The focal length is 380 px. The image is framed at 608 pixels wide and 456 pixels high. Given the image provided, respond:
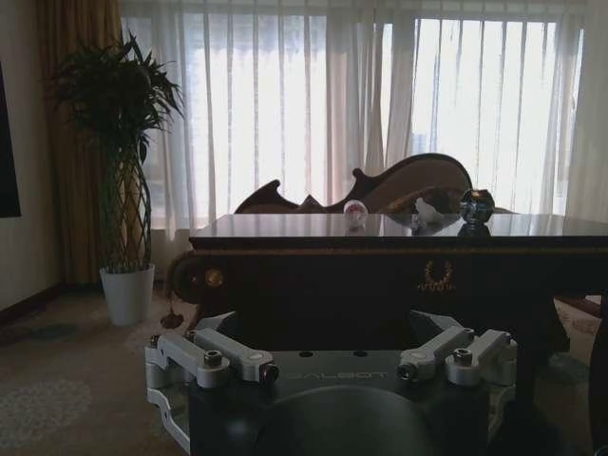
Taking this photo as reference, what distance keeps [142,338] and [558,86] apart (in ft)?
12.009

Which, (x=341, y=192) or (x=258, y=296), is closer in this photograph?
(x=258, y=296)

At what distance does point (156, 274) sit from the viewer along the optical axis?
3124 millimetres

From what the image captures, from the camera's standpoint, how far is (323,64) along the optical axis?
9.637 ft

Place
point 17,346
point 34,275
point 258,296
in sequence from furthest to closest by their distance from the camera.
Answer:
point 34,275 > point 17,346 > point 258,296

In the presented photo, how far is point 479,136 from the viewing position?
3.095m

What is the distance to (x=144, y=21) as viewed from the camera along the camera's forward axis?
282.3 centimetres

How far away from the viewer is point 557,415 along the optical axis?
1429 mm

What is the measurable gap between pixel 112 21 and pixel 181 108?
74.0cm

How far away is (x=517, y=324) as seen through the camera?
0.940m

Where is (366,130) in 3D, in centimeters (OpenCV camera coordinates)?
(50.0, -82.6, 305.7)

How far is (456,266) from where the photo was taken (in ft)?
2.924

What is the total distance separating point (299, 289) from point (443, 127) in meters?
2.691

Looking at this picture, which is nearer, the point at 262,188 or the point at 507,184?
the point at 262,188

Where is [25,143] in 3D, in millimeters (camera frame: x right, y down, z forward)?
(-1903, -596, 2525)

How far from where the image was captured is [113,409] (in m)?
1.493

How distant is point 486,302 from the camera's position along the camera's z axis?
919 millimetres

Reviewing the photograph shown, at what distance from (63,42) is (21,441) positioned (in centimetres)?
258.4

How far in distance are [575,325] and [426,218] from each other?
6.306 feet

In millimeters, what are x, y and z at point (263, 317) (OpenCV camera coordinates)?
(-98, 203, 882)

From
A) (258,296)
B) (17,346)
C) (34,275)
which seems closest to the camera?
(258,296)

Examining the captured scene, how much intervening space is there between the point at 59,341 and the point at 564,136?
399.0 centimetres
